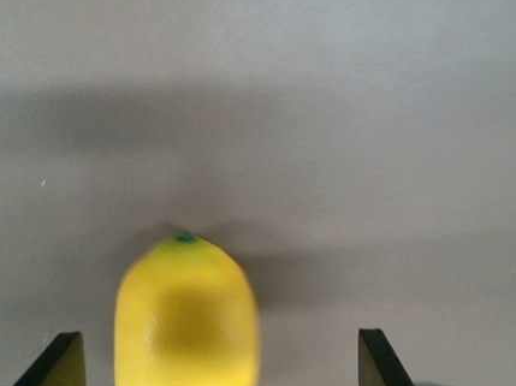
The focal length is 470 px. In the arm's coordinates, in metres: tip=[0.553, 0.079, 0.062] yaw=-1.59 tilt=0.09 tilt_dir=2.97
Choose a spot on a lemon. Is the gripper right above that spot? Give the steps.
Lemon: pixel (185, 308)
Spot straight below the gripper: (225, 303)
Gap right in the picture ≈ -0.015 m
Gap up in the picture ≈ 0.002 m
Picture right, in the arm's axes = (cos(yaw), sin(yaw)) = (cos(-1.59), sin(-1.59)) = (-0.019, -1.000)
Picture up, in the arm's axes = (-sin(yaw), cos(yaw)) = (1.000, -0.019)
Move = gap right · picture right + gap up · picture up = -0.015 · (-0.019, -1.000) + 0.002 · (1.000, -0.019) = (0.002, 0.015) m
New position = tip + move = (0.553, 0.079) + (0.002, 0.015) = (0.555, 0.094) m
Length of the move = √(0.002² + 0.015²) = 0.015 m
Lined up (within 0.02 m)? 0.015 < 0.02, so yes
